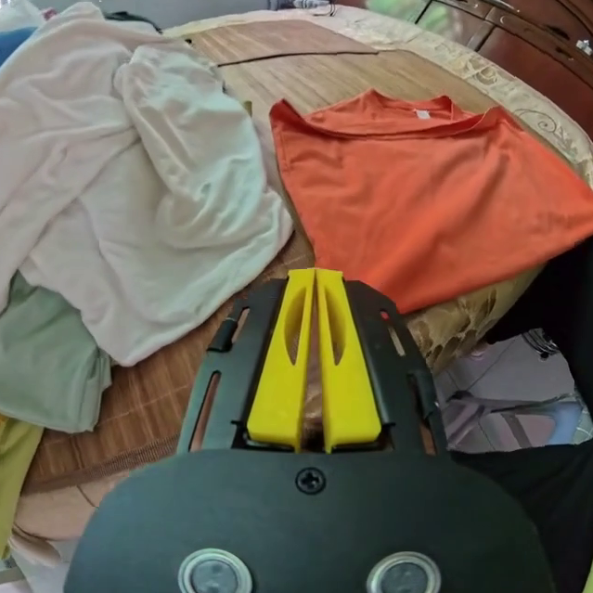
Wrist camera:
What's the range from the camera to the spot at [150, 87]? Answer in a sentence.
Measured from the camera, the spot at [150, 87] is 9 inches away.
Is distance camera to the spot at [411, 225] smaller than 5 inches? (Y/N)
N.
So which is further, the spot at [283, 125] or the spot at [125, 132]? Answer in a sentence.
In this photo, of the spot at [283, 125] and the spot at [125, 132], the more distant one is the spot at [283, 125].
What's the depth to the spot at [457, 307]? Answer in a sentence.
From the lens, the spot at [457, 307] is about 10 inches away.
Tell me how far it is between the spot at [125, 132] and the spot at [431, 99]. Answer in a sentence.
distance from the spot at [125, 132] to the spot at [431, 99] is roughly 23 inches
